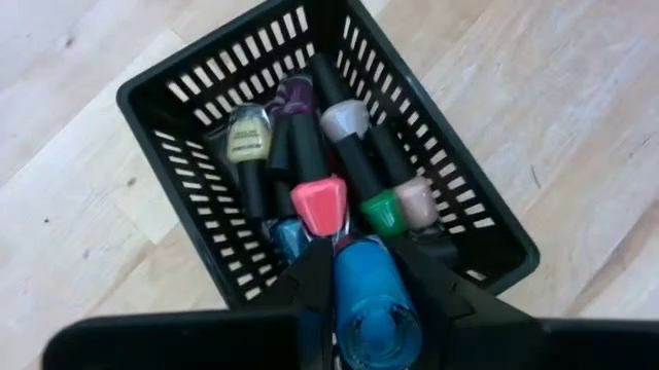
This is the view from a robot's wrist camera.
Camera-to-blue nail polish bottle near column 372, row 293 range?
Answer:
Roughly 2.8 inches.
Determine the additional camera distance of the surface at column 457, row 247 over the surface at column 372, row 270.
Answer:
Roughly 3.0 inches.
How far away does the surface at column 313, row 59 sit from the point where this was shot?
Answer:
Roughly 7.0 inches.
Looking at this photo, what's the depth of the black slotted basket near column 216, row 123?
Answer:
Roughly 7.4 inches.
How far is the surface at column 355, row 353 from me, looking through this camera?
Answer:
Roughly 2.8 inches.
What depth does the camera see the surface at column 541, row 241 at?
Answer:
Roughly 7.0 inches.
